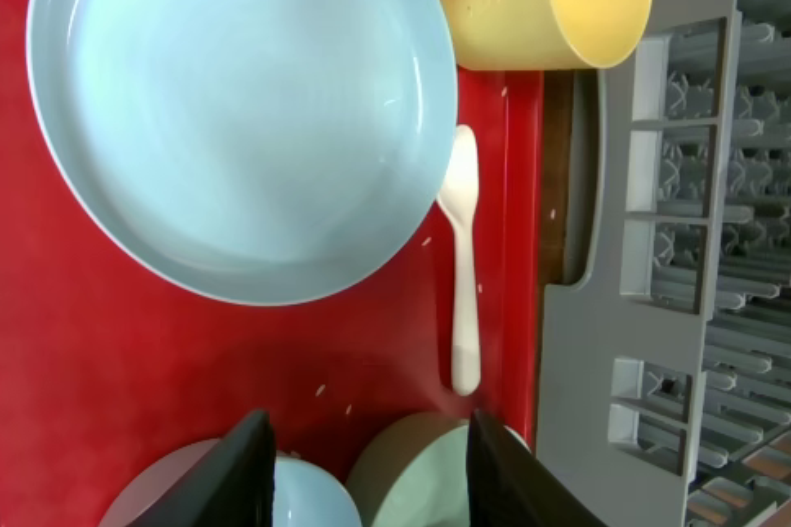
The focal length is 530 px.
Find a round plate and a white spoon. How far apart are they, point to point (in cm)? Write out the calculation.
Round plate: at (245, 77), depth ≈ 22.8 cm
White spoon: at (460, 192), depth ≈ 29.1 cm
Offset in the image plane ≈ 11.1 cm
Depth offset = 29.1 − 22.8 = 6.3 cm
Straight-line distance = √(offset in the image plane² + depth offset²) = √(11.1² + 6.3²) = 12.8 cm
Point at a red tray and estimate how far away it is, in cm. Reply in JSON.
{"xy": [85, 369], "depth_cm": 21.0}
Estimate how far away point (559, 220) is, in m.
0.359
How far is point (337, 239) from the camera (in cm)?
26.0
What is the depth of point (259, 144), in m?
0.235
